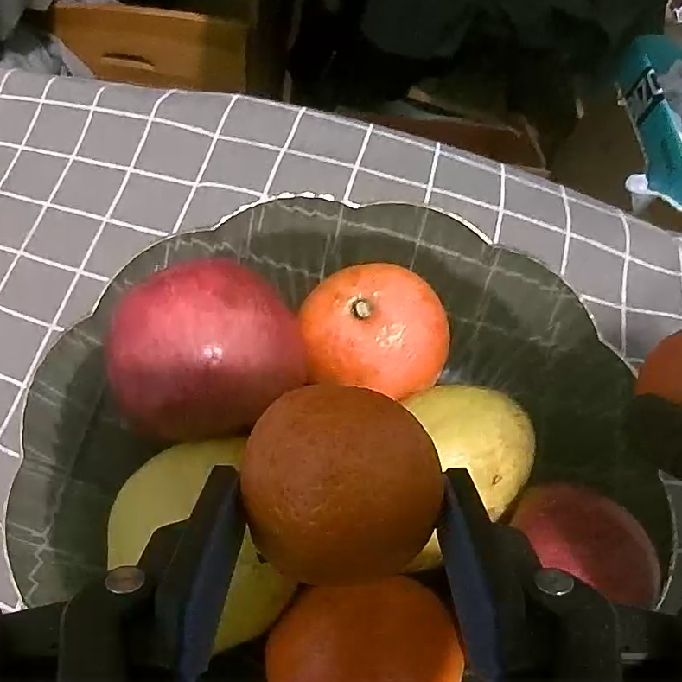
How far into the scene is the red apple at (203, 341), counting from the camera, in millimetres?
159
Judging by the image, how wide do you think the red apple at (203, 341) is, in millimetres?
66
